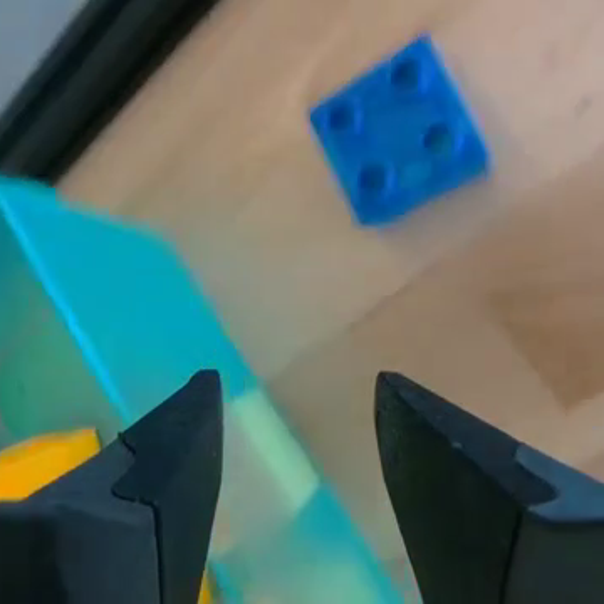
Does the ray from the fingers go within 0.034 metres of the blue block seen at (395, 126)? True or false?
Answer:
false
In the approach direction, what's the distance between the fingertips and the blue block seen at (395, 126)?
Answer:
Estimated 2.9 centimetres.
